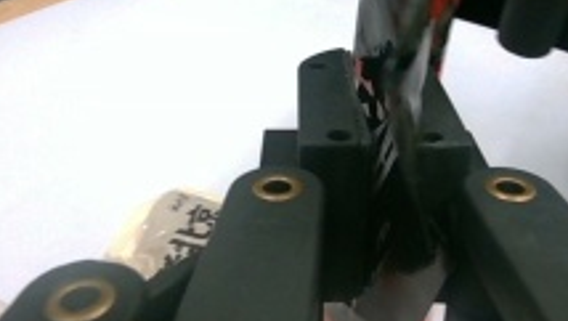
In this image, the depth of the spot at pixel (548, 64) is roughly 517 millimeters.
A straight line from the sachet at (396, 131) to the spot at pixel (51, 112) would be 363 millimeters long.
The distance between the lens and the spot at pixel (51, 112) is 400 millimeters.
The distance between the camera and the sachet at (396, 131) comes out to 82 millimeters.
Of the spot at pixel (495, 245) and the spot at pixel (526, 120), the one farther from the camera is the spot at pixel (526, 120).
Along the camera's viewing axis, the spot at pixel (245, 245) is 67 millimeters out.
The distance between the camera and the spot at pixel (314, 234) comes out to 68 millimeters.
As far as I can tell, the spot at pixel (173, 163) is 368 millimeters from the camera.
